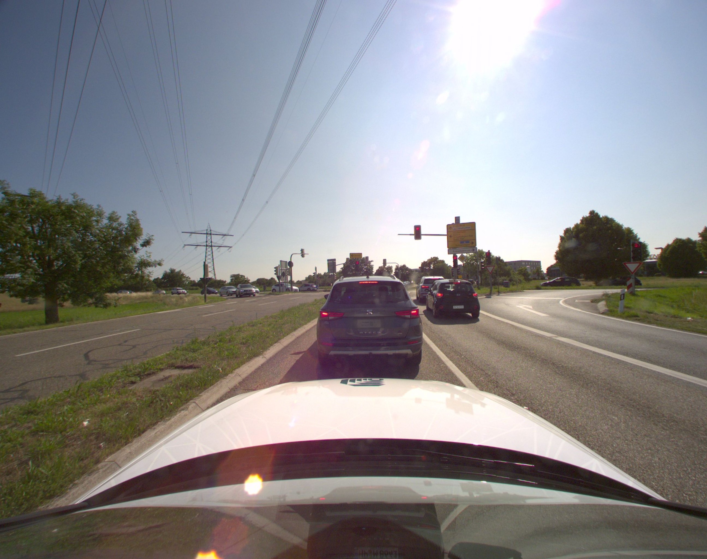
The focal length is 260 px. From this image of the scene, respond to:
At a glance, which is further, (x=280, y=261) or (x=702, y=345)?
(x=280, y=261)

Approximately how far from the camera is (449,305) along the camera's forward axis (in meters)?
9.88

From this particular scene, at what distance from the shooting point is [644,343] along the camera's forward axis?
5.94 meters

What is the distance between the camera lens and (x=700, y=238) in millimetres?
33608

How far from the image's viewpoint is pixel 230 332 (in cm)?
705

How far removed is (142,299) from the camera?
146ft

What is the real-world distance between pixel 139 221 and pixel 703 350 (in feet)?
69.5

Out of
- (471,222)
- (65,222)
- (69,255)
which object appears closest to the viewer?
(65,222)

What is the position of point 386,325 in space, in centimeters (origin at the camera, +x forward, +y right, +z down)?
(407, 44, 72)

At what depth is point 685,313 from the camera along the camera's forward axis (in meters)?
9.99

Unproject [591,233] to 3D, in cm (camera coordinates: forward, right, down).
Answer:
(3589, 3160, -592)

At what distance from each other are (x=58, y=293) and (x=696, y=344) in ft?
67.1

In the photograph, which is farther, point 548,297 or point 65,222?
point 548,297

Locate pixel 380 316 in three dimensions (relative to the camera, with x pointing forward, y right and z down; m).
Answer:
(4.16, 0.34, 0.60)

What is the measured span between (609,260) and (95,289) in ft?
169

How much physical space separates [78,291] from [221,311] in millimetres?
7074

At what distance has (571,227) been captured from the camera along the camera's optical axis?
133 ft

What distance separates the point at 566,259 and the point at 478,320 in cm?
4022

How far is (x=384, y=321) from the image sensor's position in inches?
162

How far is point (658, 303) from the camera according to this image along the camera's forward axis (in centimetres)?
1276

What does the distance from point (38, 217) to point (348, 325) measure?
46.4ft

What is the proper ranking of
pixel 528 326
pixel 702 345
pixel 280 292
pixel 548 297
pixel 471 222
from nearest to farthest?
pixel 702 345
pixel 528 326
pixel 548 297
pixel 471 222
pixel 280 292

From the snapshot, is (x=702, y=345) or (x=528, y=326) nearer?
(x=702, y=345)
